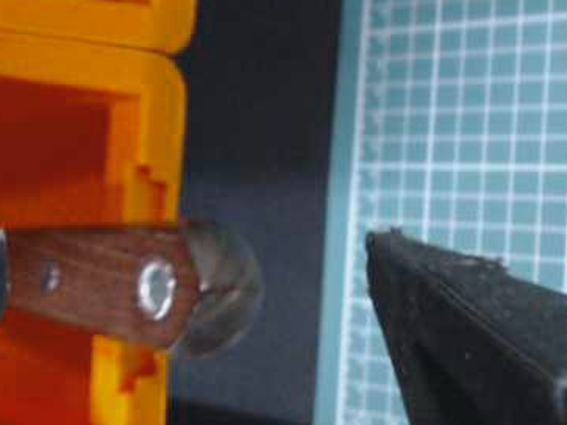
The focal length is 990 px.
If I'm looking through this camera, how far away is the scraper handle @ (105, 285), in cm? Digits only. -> 19.8
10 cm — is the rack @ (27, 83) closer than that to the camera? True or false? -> False.
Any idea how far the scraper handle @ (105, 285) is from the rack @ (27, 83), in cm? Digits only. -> 5.2
